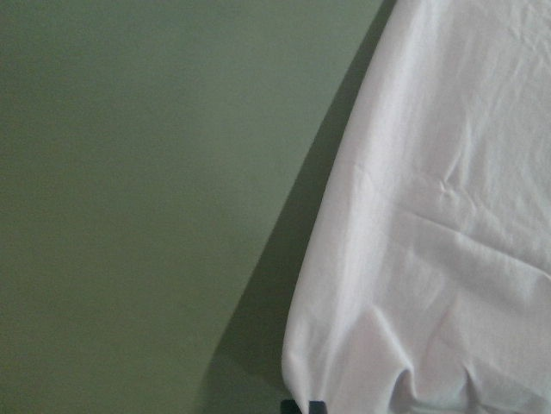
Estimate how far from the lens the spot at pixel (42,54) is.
0.193 m

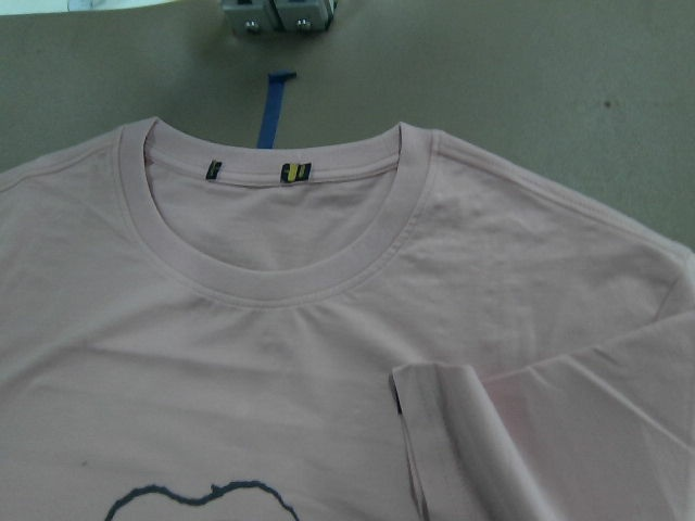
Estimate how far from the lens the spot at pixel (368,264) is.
0.261 m

